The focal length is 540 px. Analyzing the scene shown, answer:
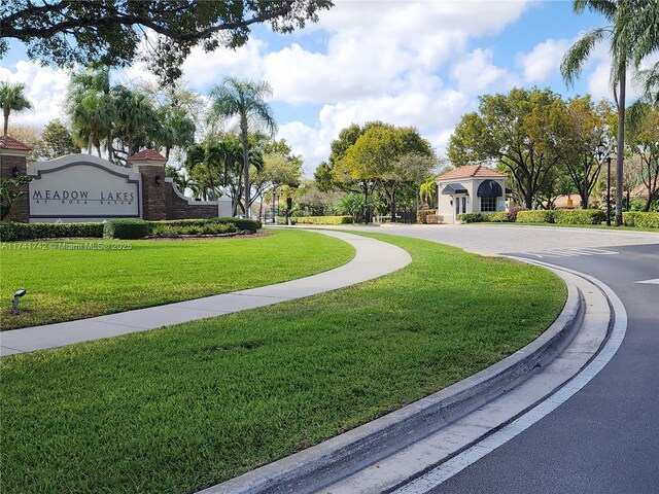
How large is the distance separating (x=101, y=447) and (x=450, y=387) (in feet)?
9.05

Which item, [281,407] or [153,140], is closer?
[281,407]

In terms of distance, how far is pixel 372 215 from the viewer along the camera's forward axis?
63812mm

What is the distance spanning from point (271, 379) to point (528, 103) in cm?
4579

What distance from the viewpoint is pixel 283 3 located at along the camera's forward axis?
7730 millimetres

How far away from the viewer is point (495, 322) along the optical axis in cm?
706

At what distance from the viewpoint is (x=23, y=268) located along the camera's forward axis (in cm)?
1245

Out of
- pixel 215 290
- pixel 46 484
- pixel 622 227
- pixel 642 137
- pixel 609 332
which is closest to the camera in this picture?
pixel 46 484

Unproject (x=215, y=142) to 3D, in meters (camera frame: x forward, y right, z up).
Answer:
(45.19, -9.59, 8.81)

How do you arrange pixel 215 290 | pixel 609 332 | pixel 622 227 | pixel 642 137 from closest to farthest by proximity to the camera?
pixel 609 332 → pixel 215 290 → pixel 622 227 → pixel 642 137

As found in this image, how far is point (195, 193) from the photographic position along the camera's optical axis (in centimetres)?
5391

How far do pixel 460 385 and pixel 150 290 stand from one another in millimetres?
6706

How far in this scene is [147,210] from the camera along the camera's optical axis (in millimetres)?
29594

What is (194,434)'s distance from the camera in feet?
11.7

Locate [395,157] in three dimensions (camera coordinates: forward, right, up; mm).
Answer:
(54156, 6711, 9000)

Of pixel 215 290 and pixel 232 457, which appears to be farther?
pixel 215 290

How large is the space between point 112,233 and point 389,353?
68.5 ft

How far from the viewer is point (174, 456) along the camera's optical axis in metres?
3.27

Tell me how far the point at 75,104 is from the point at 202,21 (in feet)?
112

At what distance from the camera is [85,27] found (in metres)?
7.81

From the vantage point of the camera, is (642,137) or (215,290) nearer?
(215,290)

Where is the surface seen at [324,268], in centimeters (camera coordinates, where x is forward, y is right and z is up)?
(1350, -12, -53)

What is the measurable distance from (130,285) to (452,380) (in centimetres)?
735
